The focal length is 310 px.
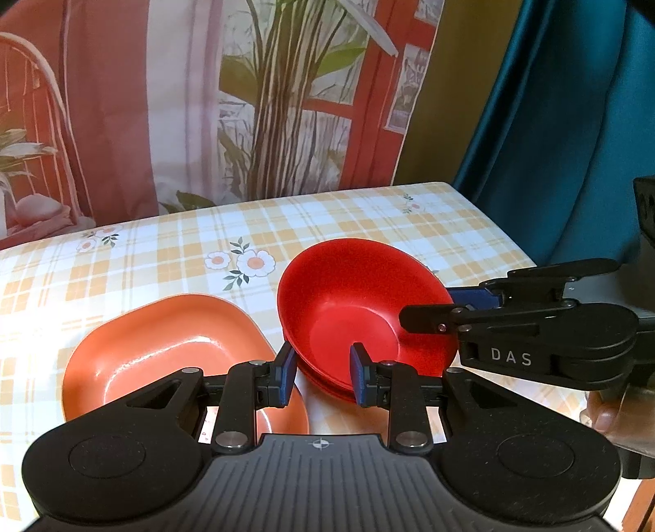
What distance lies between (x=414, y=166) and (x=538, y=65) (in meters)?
0.341

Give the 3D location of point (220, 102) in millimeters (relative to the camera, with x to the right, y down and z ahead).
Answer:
(-131, -228, 338)

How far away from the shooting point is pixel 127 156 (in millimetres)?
339

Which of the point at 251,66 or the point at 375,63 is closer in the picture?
the point at 251,66

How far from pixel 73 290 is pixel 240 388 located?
0.276m

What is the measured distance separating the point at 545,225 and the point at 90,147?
2.250 ft

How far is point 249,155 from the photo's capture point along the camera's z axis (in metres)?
0.413

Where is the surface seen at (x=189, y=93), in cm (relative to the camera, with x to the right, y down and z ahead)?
(-16.7, -23.3, 31.2)

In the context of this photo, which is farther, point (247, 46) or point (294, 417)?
point (247, 46)

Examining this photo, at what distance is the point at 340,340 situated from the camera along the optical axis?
0.689ft

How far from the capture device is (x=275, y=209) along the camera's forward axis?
389 mm

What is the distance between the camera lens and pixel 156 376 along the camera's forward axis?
7.39 inches

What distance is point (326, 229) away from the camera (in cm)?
36.9

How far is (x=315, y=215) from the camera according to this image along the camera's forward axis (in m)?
0.388

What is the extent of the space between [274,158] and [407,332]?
1.092 ft

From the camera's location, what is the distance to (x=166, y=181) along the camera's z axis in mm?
392

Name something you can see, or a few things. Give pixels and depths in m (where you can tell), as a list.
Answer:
- teal curtain (573,123)
- red bowl (360,303): 0.228 m
- orange square plate (164,348): 0.199 m
